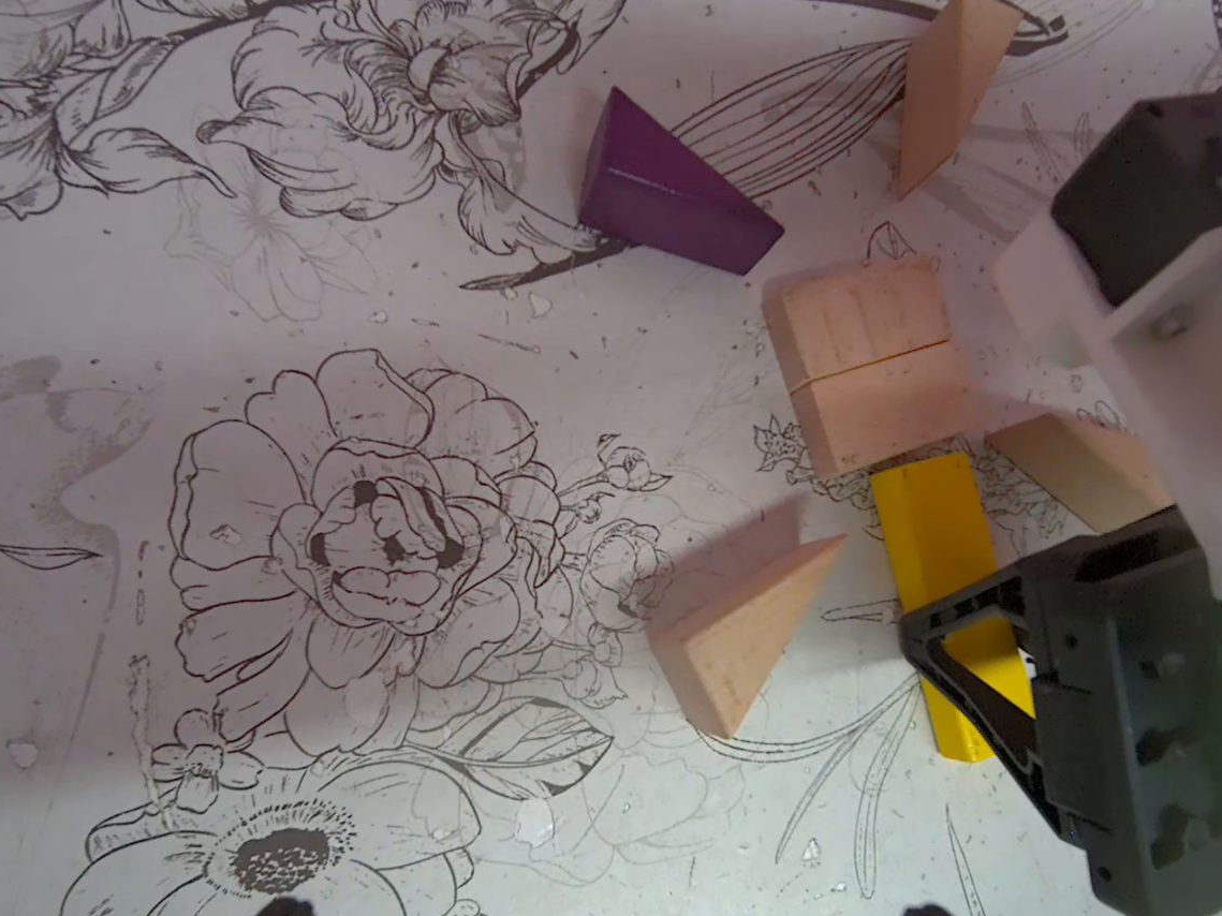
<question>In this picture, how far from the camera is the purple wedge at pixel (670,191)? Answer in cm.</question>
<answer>21 centimetres.</answer>
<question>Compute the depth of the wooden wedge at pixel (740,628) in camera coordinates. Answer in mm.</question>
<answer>196 millimetres.</answer>
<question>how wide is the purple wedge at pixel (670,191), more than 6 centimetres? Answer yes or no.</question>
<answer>No.</answer>
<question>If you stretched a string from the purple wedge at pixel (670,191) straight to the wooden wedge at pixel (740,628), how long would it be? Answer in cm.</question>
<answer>12 centimetres.</answer>
